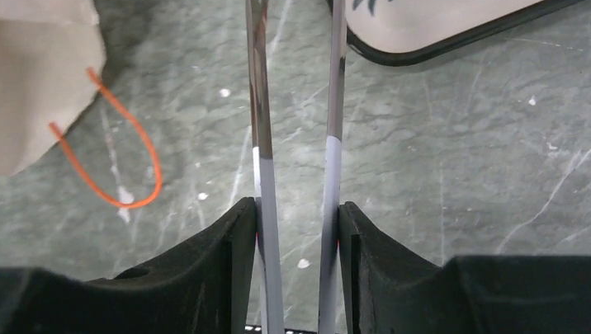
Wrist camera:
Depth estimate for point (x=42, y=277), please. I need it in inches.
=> around 1.4 inches
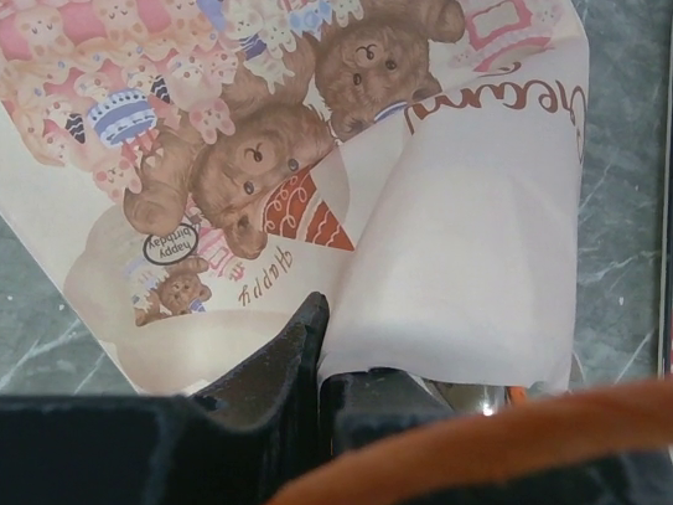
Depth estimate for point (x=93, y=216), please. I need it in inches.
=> around 10.6 inches
